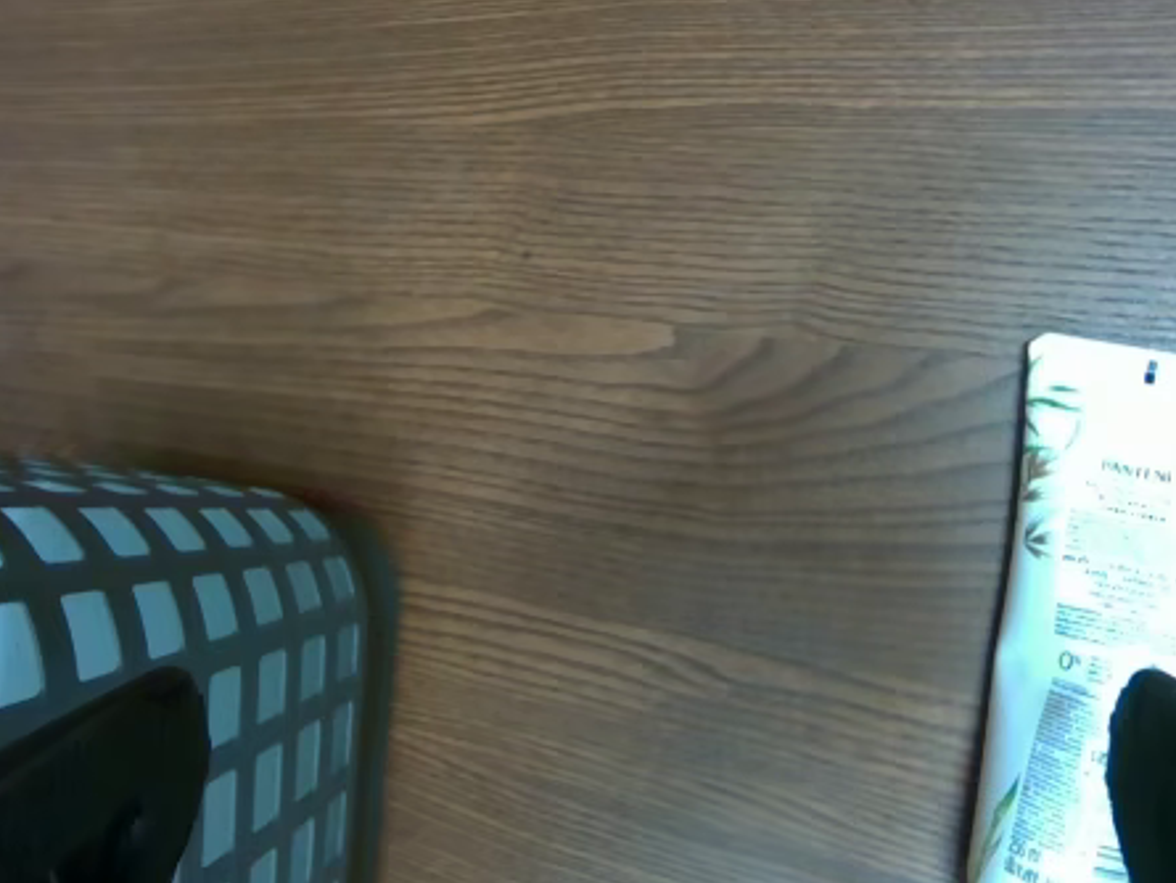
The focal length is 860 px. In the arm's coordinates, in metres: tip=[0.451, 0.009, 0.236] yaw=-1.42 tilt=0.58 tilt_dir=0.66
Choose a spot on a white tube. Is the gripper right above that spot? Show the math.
White tube: pixel (1150, 424)
Where the gripper would land: (835, 532)
Offset right in the image ≈ 0.103 m
Offset up in the image ≈ 0.041 m
Image right, in the arm's axes = (cos(yaw), sin(yaw)) = (cos(-1.42), sin(-1.42)) = (0.150, -0.989)
Image up, in the arm's axes = (-sin(yaw), cos(yaw)) = (0.989, 0.150)
Move = offset right × image right + offset up × image up = 0.103 × (0.150, -0.989) + 0.041 × (0.989, 0.150) = (0.056, -0.096) m
Target = tip + move = (0.451, 0.009) + (0.056, -0.096) = (0.507, -0.087) m
Length of the move = √(0.056² + (-0.096)²) = 0.111 m
Lined up (within 0.02 m)? 0.111 ≥ 0.02, so no
